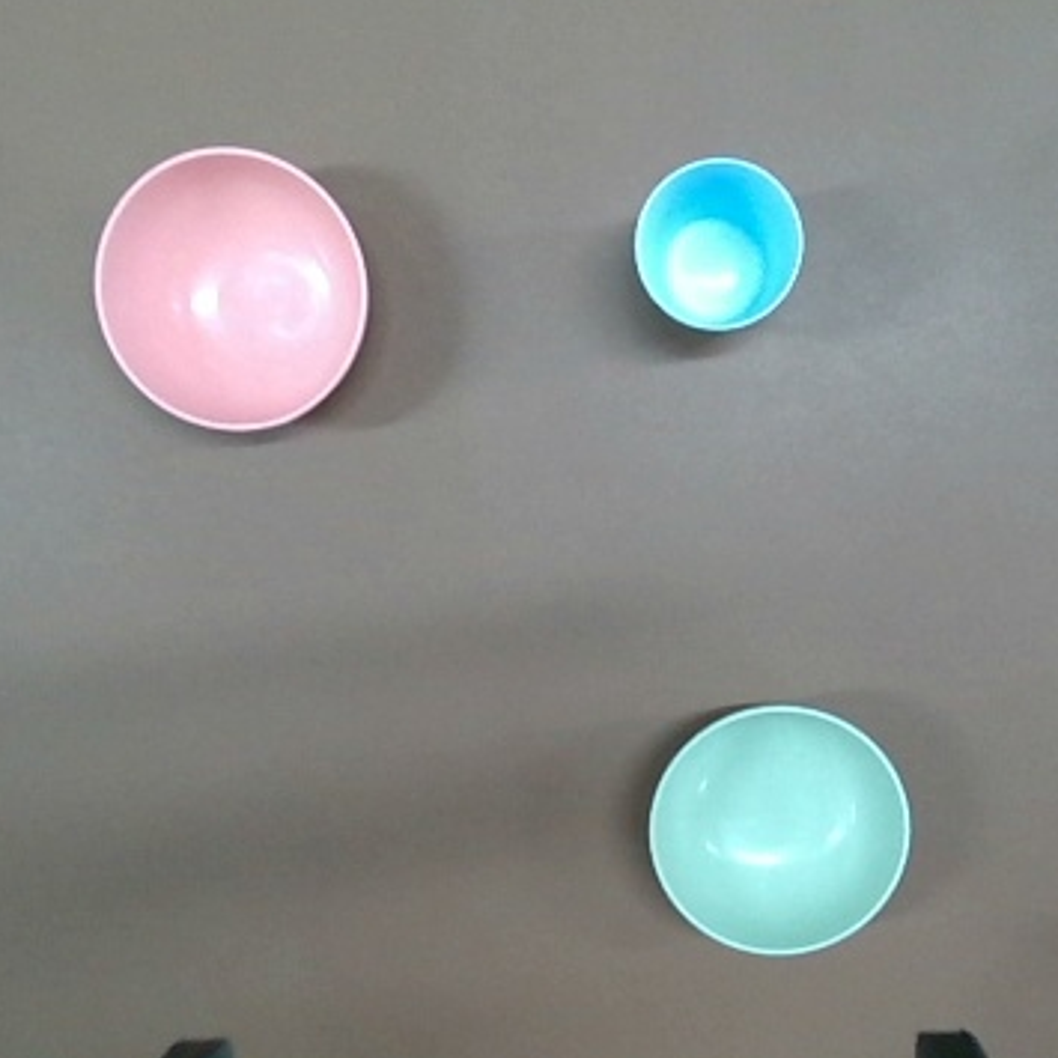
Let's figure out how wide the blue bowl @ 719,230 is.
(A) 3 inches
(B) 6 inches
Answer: (A) 3 inches
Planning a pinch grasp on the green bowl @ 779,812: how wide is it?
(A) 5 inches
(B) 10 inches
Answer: (A) 5 inches
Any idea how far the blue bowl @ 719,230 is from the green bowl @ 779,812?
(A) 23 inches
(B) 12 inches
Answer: (B) 12 inches
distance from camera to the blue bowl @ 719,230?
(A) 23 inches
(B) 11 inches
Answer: (A) 23 inches
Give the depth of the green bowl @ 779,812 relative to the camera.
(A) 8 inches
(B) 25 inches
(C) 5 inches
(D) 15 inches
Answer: (B) 25 inches
